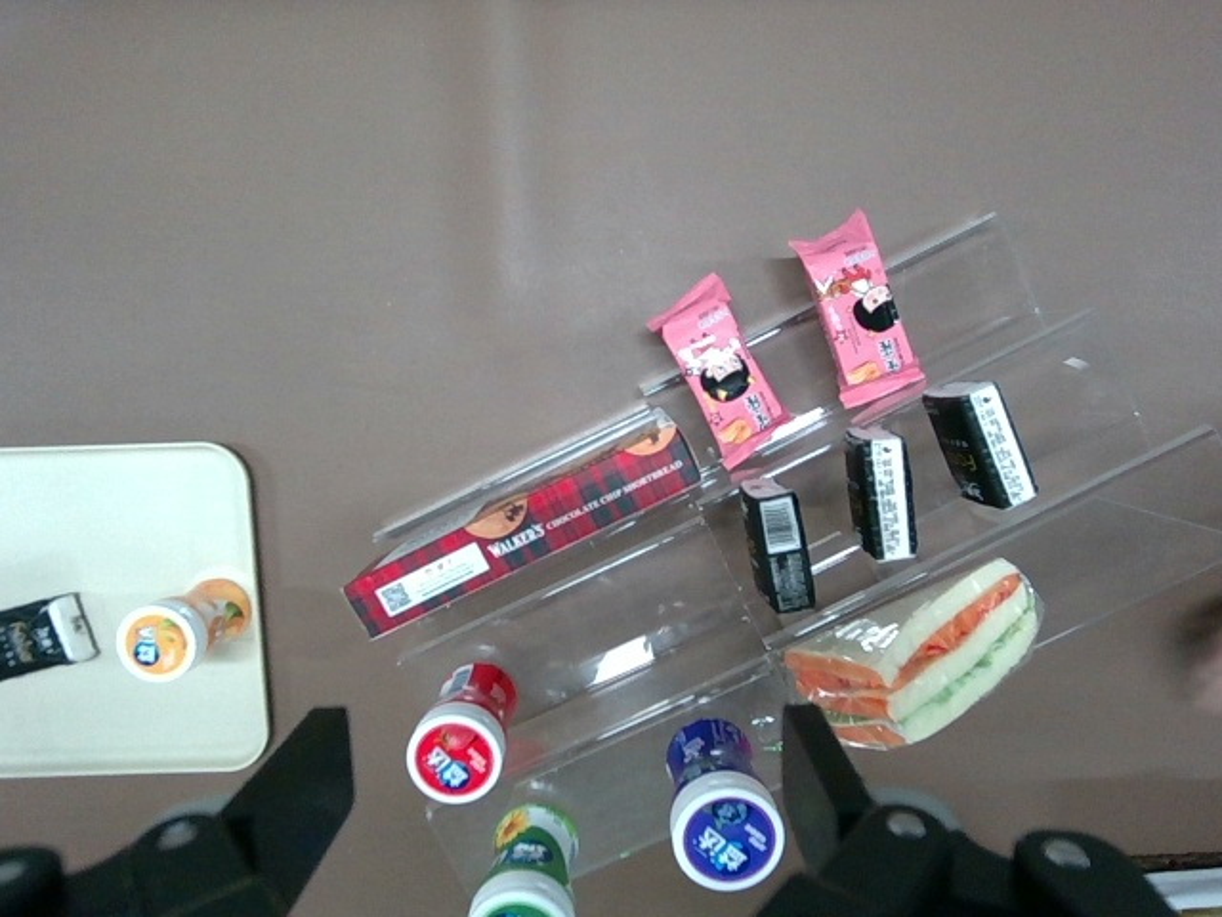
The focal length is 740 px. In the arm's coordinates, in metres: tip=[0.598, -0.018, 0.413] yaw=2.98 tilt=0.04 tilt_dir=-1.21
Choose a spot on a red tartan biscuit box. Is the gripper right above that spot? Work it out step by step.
Red tartan biscuit box: pixel (638, 472)
Spot straight below the gripper: (618, 500)
Gap right in the image ~ 0.013 m
Gap up in the image ~ 0.017 m
Image right, in the arm's axes = (cos(yaw), sin(yaw)) = (cos(2.98), sin(2.98)) = (-0.987, 0.161)
Image up, in the arm's axes = (-sin(yaw), cos(yaw)) = (-0.161, -0.987)
Move = gap right * image right + gap up * image up = 0.013 * (-0.987, 0.161) + 0.017 * (-0.161, -0.987) = (-0.016, -0.015) m
Goal = tip + move = (0.598, -0.018) + (-0.016, -0.015) = (0.582, -0.033) m
Length of the move = sqrt((-0.016)**2 + (-0.015)**2) = 0.022 m
Lined up (within 0.02 m)? 0.022 >= 0.02, so no
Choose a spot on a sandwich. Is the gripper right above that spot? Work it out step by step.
Sandwich: pixel (898, 673)
Spot straight below the gripper: (618, 500)
Gap right in the image ~ 0.135 m
Gap up in the image ~ -0.067 m
Image right, in the arm's axes = (cos(yaw), sin(yaw)) = (cos(2.98), sin(2.98)) = (-0.987, 0.161)
Image up, in the arm's axes = (-sin(yaw), cos(yaw)) = (-0.161, -0.987)
Move = gap right * image right + gap up * image up = 0.135 * (-0.987, 0.161) + (-0.067) * (-0.161, -0.987) = (-0.122, 0.088) m
Goal = tip + move = (0.598, -0.018) + (-0.122, 0.088) = (0.476, 0.070) m
Length of the move = sqrt((-0.122)**2 + 0.088**2) = 0.150 m
Lined up (within 0.02 m)? 0.150 >= 0.02, so no
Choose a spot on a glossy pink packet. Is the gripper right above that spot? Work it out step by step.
Glossy pink packet: pixel (875, 362)
Spot straight below the gripper: (618, 500)
Gap right in the image ~ 0.174 m
Gap up in the image ~ 0.085 m
Image right, in the arm's axes = (cos(yaw), sin(yaw)) = (cos(2.98), sin(2.98)) = (-0.987, 0.161)
Image up, in the arm's axes = (-sin(yaw), cos(yaw)) = (-0.161, -0.987)
Move = gap right * image right + gap up * image up = 0.174 * (-0.987, 0.161) + 0.085 * (-0.161, -0.987) = (-0.185, -0.056) m
Goal = tip + move = (0.598, -0.018) + (-0.185, -0.056) = (0.413, -0.074) m
Length of the move = sqrt((-0.185)**2 + (-0.056)**2) = 0.193 m
Lined up (within 0.02 m)? 0.193 >= 0.02, so no
